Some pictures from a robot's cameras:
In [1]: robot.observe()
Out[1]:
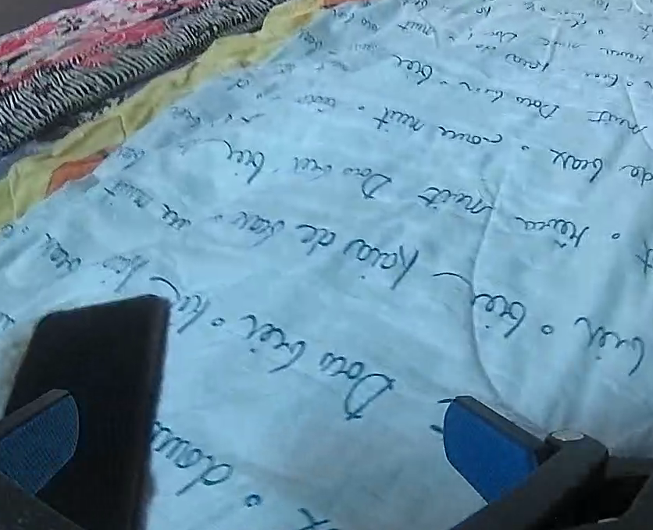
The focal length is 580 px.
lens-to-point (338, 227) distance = 12.5 inches.
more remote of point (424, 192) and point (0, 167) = Point (0, 167).
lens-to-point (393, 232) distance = 12.0 inches.
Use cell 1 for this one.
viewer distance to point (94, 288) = 12.7 inches.
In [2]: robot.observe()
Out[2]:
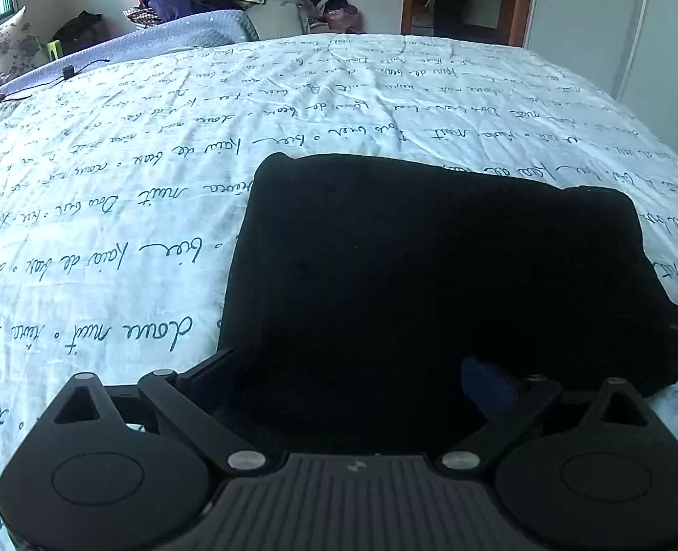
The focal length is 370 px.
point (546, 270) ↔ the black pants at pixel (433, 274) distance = 2.7 inches.
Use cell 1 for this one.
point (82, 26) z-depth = 38.2 inches.
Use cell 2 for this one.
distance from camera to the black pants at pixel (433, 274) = 7.2 inches.
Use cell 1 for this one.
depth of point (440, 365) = 9.3 inches.
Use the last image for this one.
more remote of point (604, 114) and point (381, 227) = Point (604, 114).
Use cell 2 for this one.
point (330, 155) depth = 9.9 inches.
